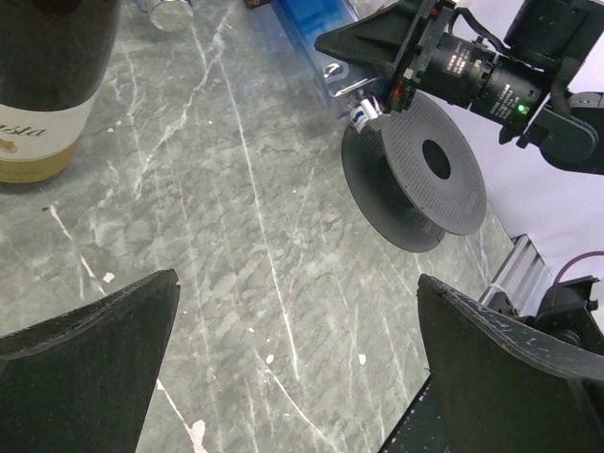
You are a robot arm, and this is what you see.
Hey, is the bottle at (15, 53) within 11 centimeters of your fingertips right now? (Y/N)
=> N.
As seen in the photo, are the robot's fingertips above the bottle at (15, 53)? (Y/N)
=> N.
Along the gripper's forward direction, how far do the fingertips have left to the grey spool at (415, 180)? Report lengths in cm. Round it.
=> 25
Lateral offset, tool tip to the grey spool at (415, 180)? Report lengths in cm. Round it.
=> 12 right
